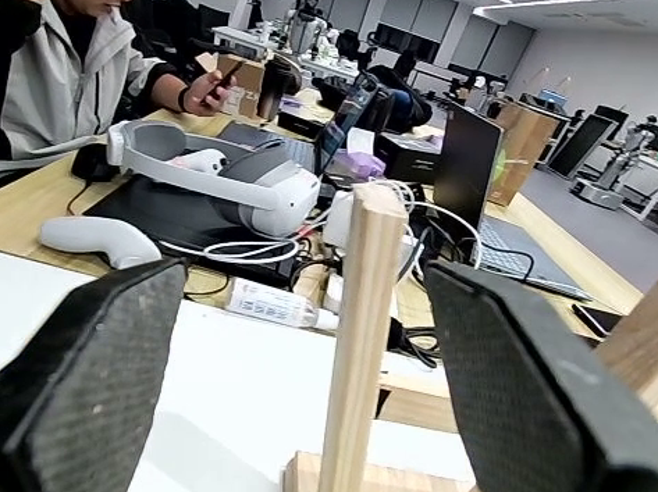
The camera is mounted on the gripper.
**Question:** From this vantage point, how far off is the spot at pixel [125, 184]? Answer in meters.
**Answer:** About 0.587 m

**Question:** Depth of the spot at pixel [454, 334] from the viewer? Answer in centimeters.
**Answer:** About 8.6 cm

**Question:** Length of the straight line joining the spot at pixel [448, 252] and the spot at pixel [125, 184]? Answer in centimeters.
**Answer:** About 56.5 cm

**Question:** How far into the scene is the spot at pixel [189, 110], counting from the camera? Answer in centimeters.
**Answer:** About 103.5 cm

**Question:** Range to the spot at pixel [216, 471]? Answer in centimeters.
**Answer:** About 28.7 cm

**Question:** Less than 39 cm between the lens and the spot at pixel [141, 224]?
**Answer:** Nope

